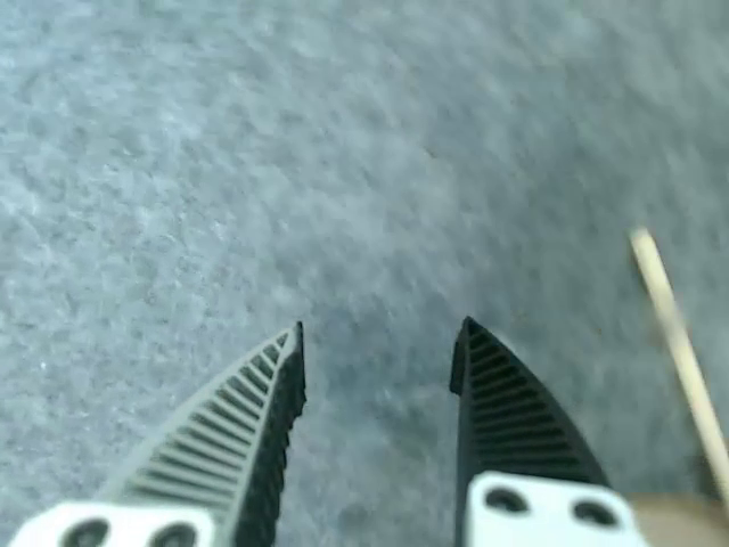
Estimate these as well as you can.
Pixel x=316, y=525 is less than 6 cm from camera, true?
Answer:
Nope
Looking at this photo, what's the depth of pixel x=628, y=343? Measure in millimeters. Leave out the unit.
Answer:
147
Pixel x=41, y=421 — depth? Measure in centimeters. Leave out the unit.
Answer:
13.3
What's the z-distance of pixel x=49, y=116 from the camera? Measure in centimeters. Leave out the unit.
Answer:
12.4
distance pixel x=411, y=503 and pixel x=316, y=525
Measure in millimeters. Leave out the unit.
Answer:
28
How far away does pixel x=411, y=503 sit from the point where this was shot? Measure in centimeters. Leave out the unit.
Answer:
14.7
